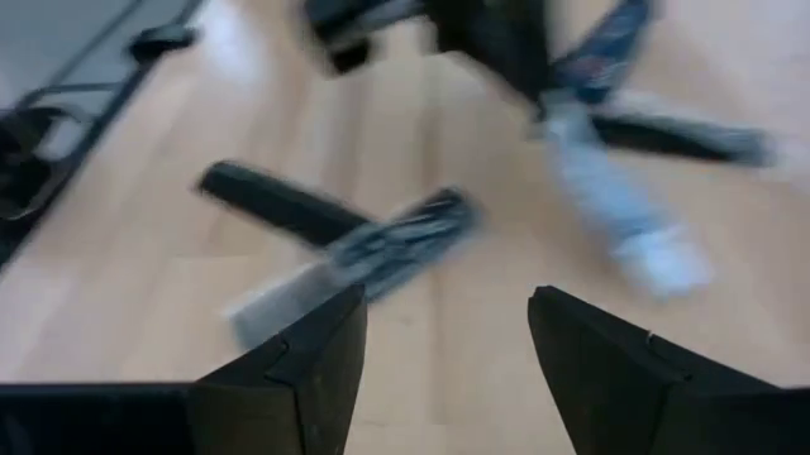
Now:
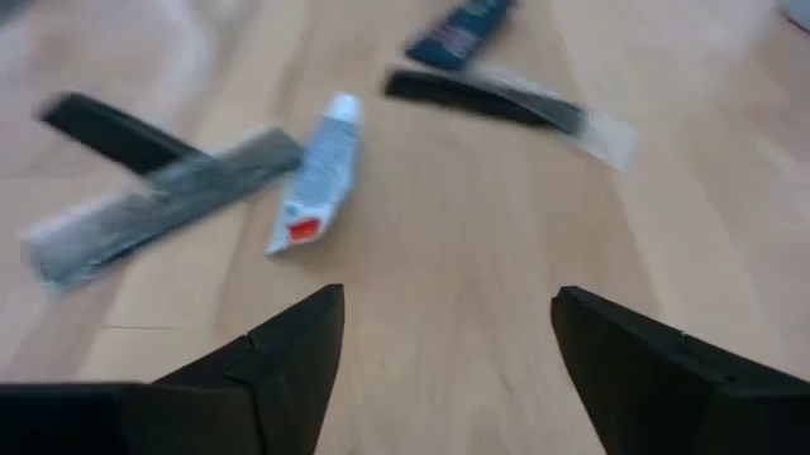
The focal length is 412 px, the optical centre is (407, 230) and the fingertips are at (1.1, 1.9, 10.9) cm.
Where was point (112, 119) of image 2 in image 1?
[267, 187]
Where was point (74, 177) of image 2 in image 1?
[250, 253]
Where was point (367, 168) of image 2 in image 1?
[549, 227]
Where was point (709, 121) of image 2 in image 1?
out of view
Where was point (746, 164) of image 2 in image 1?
out of view
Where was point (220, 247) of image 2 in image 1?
[418, 324]
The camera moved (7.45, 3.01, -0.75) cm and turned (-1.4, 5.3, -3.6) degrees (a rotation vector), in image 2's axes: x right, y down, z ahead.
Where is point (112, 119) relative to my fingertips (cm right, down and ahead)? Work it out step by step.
Same point in image 1: (267, 187)
Lens distortion: small
Corrected for the turn = (267, 187) rotated by (1.4, -5.3, 3.6) degrees = (226, 165)
Disparity in x = 226 − 112 = 114 px
Pixels from centre = 226 − 407 = -181 px
Depth = (focal length × move right − pixels from centre × move ahead) ÷ disparity = (412 × 7.45 − (-181) × (-0.75)) ÷ 114 = (3069.4 − 135.75) ÷ 114 = 2933.65 ÷ 114 = 25.7 cm
Right of the camera ≈ -18.7 cm
Down from the camera ≈ -7.1 cm
From the fingertips = (right, down, depth) − fingertips = (-18.7, -7.1, 25.7) − (1.1, 1.9, 10.9) = (-19.8, -9.0, 14.8) cm
Would the fingertips close on that exact spot? no
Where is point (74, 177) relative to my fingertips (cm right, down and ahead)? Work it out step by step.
Same point in image 1: (250, 253)
Lens distortion: small
Corrected for the turn = (250, 253) rotated by (1.4, -5.3, 3.6) degrees = (204, 232)
Disparity in x = 204 − 74 = 130 px
Pixels from centre = 204 − 407 = -203 px
Depth = (focal length × move right − pixels from centre × move ahead) ÷ disparity = (412 × 7.45 − (-203) × (-0.75)) ÷ 130 = (3069.4 − 152.25) ÷ 130 = 2917.15 ÷ 130 = 22.4 cm
Right of the camera ≈ -18.3 cm
Down from the camera ≈ -3.0 cm
From the fingertips = (right, down, depth) − fingertips = (-18.3, -3.0, 22.4) − (1.1, 1.9, 10.9) = (-19.4, -4.9, 11.5) cm
Would the fingertips close on that exact spot? no
